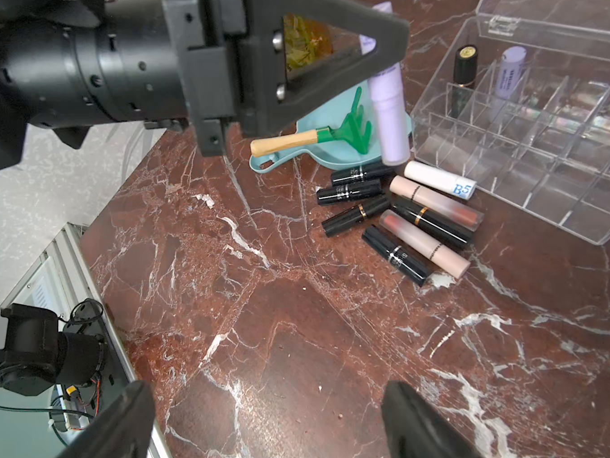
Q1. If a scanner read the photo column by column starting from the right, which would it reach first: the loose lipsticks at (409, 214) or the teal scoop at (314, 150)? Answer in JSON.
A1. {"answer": "the loose lipsticks"}

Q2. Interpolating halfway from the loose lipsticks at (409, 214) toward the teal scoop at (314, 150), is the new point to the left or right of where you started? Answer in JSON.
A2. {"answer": "left"}

